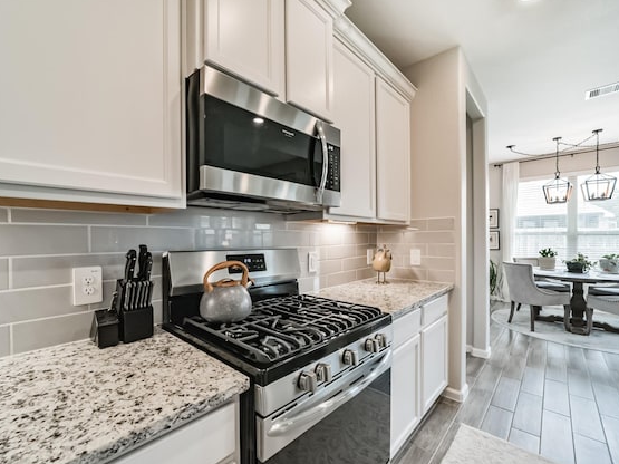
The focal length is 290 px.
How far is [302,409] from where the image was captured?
87cm

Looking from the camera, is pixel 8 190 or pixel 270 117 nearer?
pixel 8 190

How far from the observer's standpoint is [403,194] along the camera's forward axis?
90.3 inches

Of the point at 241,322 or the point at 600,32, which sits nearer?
the point at 241,322

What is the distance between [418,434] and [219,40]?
2323 millimetres

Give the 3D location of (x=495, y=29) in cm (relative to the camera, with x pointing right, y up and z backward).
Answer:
(131, 144, -211)

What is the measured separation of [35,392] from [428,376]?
1.92 meters

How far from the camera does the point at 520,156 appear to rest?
18.2 ft

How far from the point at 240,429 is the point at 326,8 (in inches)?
71.0

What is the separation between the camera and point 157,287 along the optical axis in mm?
1130

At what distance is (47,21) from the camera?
687 mm

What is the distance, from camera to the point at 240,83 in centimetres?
104

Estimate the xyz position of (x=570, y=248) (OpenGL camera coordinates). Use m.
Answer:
(4.55, -0.28, -5.29)

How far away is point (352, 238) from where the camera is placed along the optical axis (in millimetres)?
2315

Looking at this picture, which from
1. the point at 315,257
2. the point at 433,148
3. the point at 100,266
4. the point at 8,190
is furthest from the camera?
the point at 433,148

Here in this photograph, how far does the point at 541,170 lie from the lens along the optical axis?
558 cm

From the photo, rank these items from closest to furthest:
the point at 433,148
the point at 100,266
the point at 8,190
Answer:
1. the point at 8,190
2. the point at 100,266
3. the point at 433,148

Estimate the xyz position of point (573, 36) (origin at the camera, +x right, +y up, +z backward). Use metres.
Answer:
(1.94, 1.44, -2.23)

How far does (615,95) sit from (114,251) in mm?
4734

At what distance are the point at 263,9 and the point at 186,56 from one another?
16.5 inches

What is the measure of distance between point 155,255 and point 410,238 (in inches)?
76.9

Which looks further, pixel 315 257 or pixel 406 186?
pixel 406 186

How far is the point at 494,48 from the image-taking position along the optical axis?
91.9 inches
